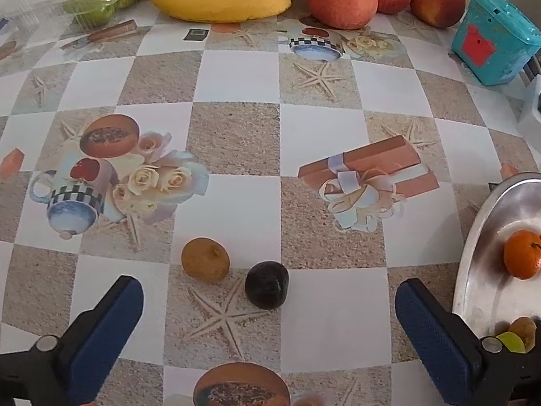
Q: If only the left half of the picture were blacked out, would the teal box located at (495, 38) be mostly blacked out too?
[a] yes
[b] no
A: [b]
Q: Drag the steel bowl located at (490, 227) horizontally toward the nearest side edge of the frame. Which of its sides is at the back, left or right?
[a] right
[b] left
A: [b]
